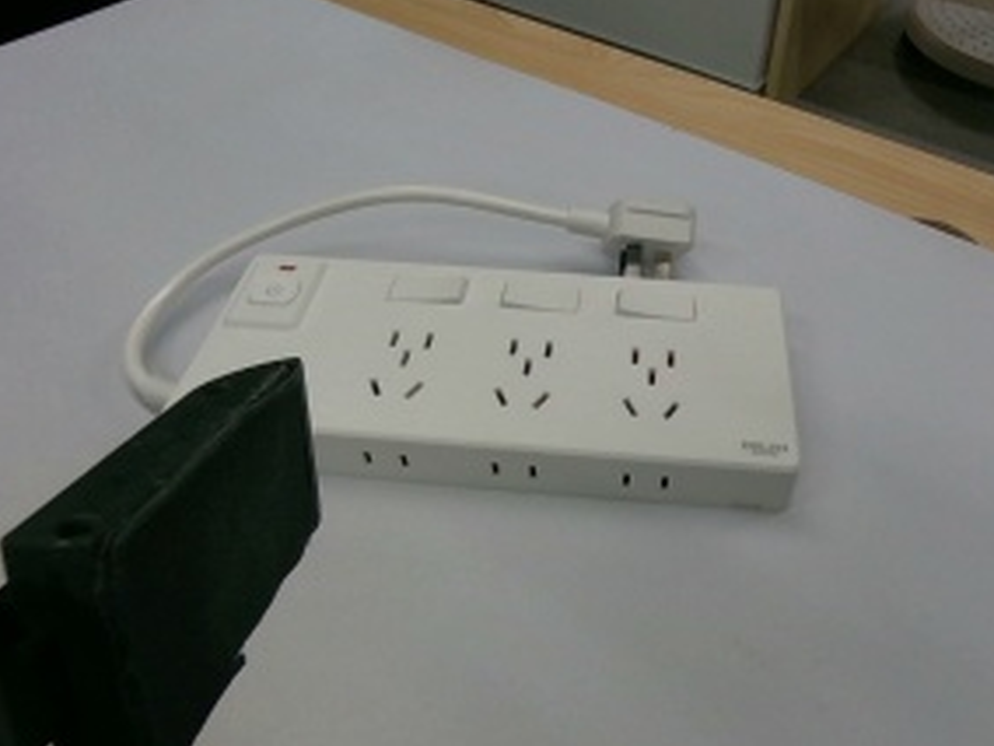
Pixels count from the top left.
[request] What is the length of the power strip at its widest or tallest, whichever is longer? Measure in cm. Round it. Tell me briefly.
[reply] 21 centimetres.
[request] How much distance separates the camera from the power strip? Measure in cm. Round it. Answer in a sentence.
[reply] The depth is 26 centimetres.
